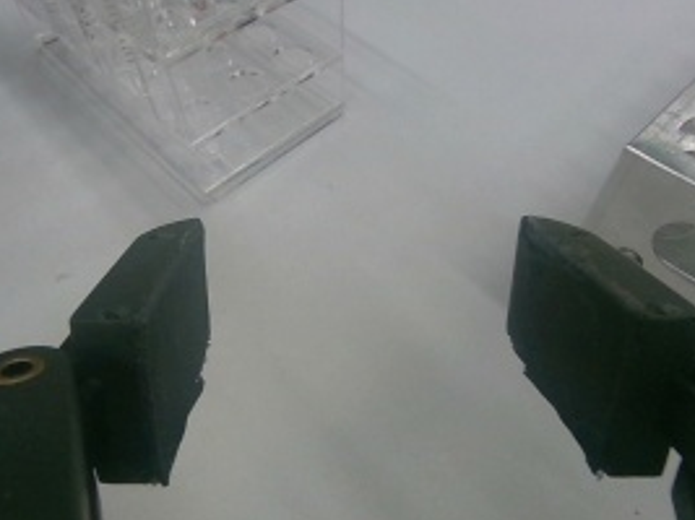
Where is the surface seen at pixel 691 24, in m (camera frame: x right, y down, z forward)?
(0.177, -0.122, 0.300)

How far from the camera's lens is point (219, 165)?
0.23 meters

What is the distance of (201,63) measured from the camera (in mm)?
209

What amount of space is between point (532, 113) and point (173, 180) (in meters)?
0.16

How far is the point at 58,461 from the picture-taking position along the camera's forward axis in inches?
2.18

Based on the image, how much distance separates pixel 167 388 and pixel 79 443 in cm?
2.2

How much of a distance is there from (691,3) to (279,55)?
0.23 meters

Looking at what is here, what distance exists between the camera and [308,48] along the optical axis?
26.5cm

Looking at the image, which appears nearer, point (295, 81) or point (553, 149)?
point (295, 81)

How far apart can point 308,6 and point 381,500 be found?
0.25 m

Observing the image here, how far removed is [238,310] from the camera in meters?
0.20

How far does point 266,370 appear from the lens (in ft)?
0.63

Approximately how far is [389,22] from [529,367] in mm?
248

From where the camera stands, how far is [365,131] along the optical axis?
0.843ft

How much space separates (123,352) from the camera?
0.07m

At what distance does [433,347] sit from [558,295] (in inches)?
4.33

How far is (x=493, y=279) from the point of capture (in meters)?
0.21

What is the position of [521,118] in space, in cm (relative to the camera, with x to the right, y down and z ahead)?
(7.9, -6.5, 26.2)

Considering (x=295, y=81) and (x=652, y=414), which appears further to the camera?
(x=295, y=81)

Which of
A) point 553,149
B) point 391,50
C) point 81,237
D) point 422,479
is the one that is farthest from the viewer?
point 391,50

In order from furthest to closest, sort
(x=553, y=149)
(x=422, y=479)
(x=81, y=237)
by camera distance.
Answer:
(x=553, y=149) → (x=81, y=237) → (x=422, y=479)

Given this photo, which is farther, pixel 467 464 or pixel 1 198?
pixel 1 198

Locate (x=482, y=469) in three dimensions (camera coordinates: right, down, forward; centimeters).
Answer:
(4.2, 6.5, 17.5)
